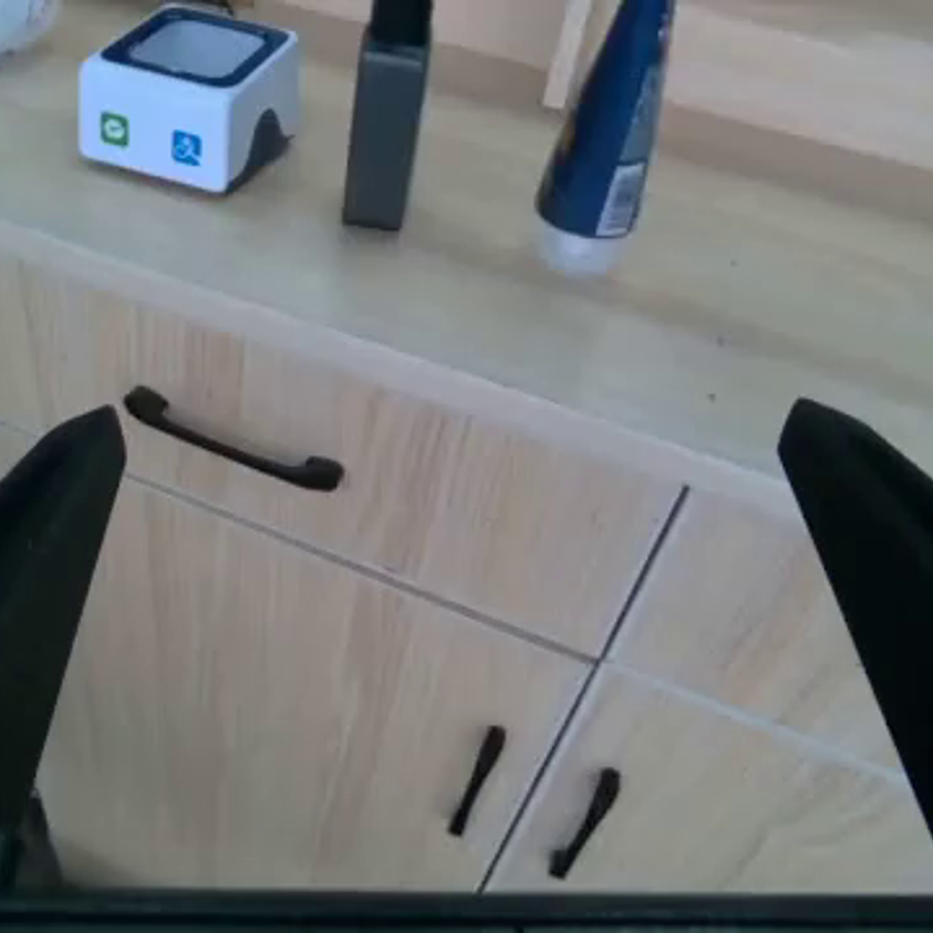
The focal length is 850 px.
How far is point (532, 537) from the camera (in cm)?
42.6
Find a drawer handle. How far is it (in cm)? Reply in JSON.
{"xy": [314, 475], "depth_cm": 43.7}
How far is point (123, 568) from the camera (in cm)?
57.5
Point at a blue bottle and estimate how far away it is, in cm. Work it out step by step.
Location: (592, 190)
Opposite edges: (568, 119), (652, 147)
Apparent span = sqrt((652 - 568)^2 + (147 - 119)^2) = 89 px
Actual span ≈ 4.3 cm
Depth = focal length * actual span / apparent span = 850 * 4.3 / 89 = 41.1 cm
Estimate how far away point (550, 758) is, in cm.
52.9
